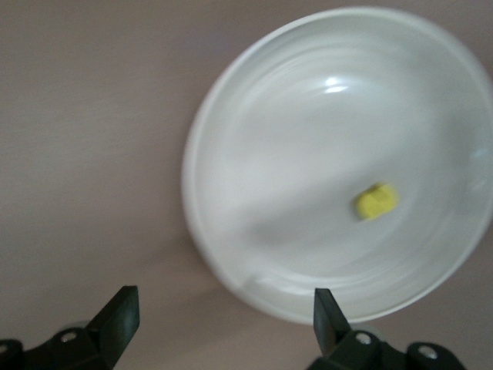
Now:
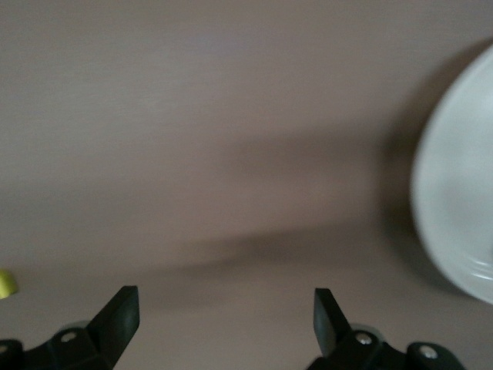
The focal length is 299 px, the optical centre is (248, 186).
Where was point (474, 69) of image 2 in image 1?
[209, 113]
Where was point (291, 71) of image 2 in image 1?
[51, 151]
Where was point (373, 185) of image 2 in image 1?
[176, 238]
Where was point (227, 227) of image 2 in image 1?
[50, 313]
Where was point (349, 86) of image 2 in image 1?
[114, 151]
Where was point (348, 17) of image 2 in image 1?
[86, 86]
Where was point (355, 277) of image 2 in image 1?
[195, 327]
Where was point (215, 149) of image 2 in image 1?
[7, 243]
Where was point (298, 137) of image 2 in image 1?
[84, 211]
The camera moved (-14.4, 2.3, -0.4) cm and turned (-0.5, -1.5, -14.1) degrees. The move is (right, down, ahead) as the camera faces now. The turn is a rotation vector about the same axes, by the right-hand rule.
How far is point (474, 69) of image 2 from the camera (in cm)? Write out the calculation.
Match in image 1: (209, 113)
Lens distortion: small
Corrected for the turn = (209, 113) rotated by (0.5, 1.5, 14.1) degrees = (236, 104)
Shift in x = 236 - 474 = -238 px
Pixels from centre = 236 - 248 = -12 px
Depth = (focal length * move right - pixels from centre * move ahead) / shift = (299 * (-14.4) - (-12) * (-0.4)) / (-238) = (-4305.6 - 4.8) / (-238) = -4310.4 / (-238) = 18.1 cm
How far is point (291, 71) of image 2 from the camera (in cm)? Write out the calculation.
Match in image 1: (51, 151)
Lens distortion: small
Corrected for the turn = (51, 151) rotated by (0.5, 1.5, 14.1) degrees = (76, 104)
Shift in x = 76 - 291 = -215 px
Pixels from centre = 76 - 248 = -172 px
Depth = (focal length * move right - pixels from centre * move ahead) / shift = (299 * (-14.4) - (-172) * (-0.4)) / (-215) = (-4305.6 - 68.8) / (-215) = -4374.4 / (-215) = 20.3 cm
